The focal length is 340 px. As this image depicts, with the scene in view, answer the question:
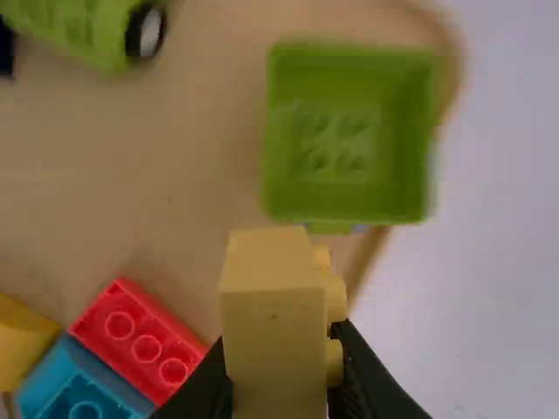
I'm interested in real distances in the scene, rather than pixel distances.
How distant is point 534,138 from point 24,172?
263 millimetres

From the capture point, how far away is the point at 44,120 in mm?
162

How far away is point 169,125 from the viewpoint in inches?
6.55

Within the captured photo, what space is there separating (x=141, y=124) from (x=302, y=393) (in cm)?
14.5

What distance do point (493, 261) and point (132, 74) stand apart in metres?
0.210

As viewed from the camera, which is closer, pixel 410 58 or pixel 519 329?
pixel 410 58

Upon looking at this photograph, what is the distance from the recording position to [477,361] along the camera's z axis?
0.612 feet

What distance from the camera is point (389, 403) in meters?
0.054

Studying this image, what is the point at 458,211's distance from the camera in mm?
182

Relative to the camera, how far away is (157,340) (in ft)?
0.514

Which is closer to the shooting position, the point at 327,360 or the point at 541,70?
the point at 327,360

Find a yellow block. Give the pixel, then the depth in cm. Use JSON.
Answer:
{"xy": [272, 323], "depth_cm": 6.6}

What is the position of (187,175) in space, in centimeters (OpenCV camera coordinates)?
(-4.9, -1.9, 16.8)

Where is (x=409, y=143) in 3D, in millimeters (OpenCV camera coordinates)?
(48, -27, 134)

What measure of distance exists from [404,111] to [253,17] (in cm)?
9.0

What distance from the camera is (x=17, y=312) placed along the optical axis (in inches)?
6.15

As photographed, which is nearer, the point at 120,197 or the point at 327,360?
the point at 327,360

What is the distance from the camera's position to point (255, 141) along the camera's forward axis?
6.68 inches
